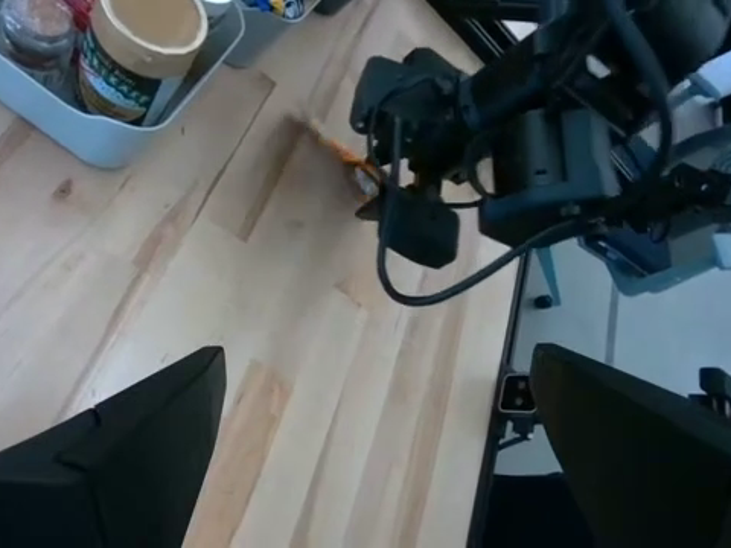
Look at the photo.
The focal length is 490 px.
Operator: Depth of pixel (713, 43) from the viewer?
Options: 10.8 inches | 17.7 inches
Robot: 10.8 inches
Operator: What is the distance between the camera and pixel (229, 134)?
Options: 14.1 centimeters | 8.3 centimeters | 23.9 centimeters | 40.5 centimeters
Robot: 40.5 centimeters
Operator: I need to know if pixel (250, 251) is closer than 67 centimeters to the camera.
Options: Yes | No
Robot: Yes
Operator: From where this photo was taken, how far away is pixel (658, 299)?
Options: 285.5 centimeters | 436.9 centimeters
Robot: 285.5 centimeters
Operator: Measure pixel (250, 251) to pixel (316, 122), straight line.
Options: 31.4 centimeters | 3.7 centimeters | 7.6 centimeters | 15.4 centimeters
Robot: 15.4 centimeters
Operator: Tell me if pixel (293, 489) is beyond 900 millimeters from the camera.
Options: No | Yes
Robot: No
